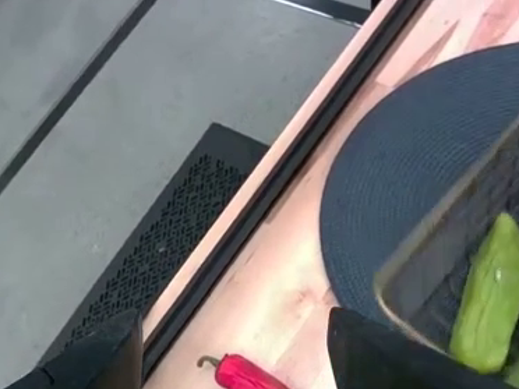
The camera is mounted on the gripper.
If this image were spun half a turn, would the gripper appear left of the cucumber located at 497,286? no
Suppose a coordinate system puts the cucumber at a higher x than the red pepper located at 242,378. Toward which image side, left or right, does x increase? right
